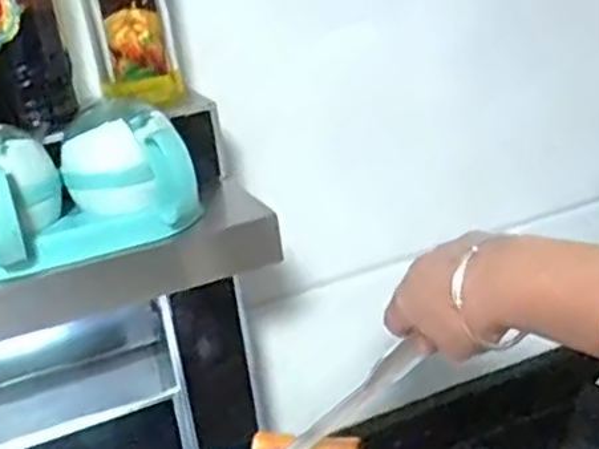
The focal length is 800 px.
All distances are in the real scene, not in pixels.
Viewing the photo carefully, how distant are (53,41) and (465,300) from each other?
386 millimetres

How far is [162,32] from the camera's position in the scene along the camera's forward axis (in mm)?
659

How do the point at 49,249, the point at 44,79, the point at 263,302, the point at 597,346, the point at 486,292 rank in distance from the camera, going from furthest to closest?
1. the point at 263,302
2. the point at 44,79
3. the point at 49,249
4. the point at 486,292
5. the point at 597,346

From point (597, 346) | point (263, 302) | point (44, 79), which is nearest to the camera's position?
point (597, 346)

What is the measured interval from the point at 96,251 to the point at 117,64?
0.183 meters

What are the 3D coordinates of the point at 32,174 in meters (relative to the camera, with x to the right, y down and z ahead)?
(-0.177, -0.033, 0.531)

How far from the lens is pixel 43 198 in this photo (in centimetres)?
53.3

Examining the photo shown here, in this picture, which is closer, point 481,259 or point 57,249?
point 481,259

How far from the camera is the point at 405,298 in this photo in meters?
0.499

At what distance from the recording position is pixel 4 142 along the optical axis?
20.93 inches

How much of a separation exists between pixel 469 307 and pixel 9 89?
407mm

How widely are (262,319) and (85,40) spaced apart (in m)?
0.346

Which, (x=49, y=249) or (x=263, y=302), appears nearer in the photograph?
(x=49, y=249)

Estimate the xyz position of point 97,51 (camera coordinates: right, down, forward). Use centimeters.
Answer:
(-16.9, -14.5, 67.0)

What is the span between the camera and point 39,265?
53.3cm

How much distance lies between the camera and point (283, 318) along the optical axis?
88.9 centimetres

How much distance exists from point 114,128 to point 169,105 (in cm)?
15.2

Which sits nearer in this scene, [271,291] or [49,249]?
[49,249]

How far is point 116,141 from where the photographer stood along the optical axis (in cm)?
54.9

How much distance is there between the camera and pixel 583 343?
389 millimetres

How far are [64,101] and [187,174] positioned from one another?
16.3 centimetres

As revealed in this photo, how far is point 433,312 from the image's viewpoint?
1.561ft

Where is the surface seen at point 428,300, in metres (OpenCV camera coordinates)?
(0.078, 0.046, 0.478)
